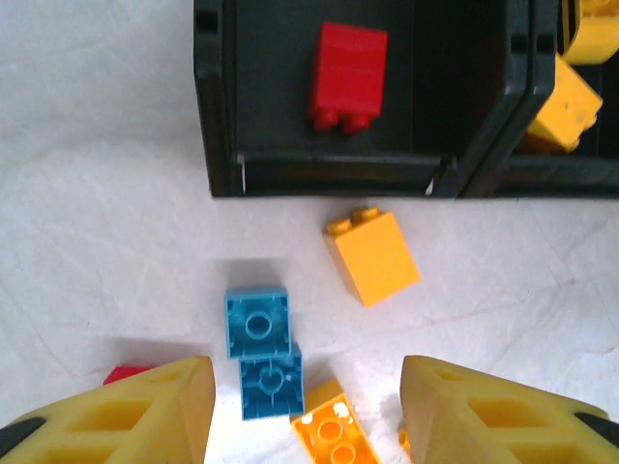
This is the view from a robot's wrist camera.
Which of the orange brick at (x=329, y=429) or the binned red brick at (x=347, y=76) sits with a smaller gap to the image's upper border?
(a) the orange brick
(b) the binned red brick

b

Turn the image upside down: which of the orange brick at (x=329, y=429) or the binned red brick at (x=347, y=76) would now appear lower?
(a) the binned red brick
(b) the orange brick

a

